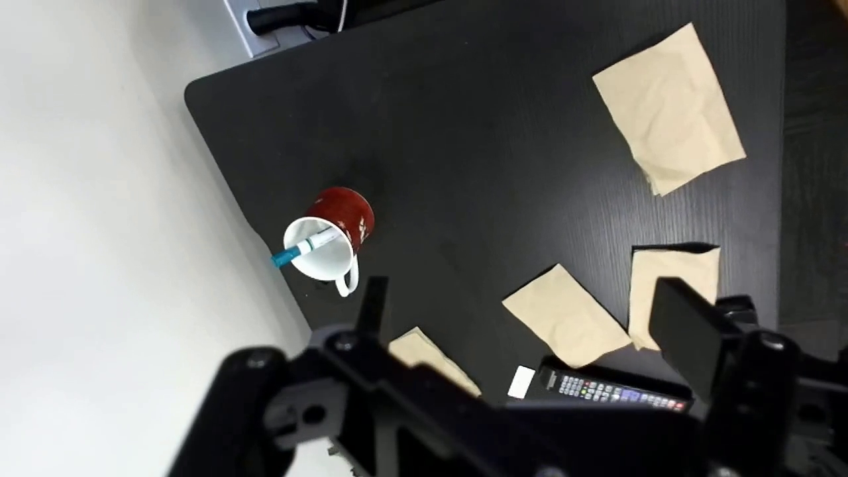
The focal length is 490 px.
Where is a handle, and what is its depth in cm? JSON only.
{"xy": [346, 289], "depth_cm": 69.6}
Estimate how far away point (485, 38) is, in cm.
54.2
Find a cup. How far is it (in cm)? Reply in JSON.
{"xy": [340, 211], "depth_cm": 62.2}
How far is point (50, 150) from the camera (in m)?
0.602
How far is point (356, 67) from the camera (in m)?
0.579
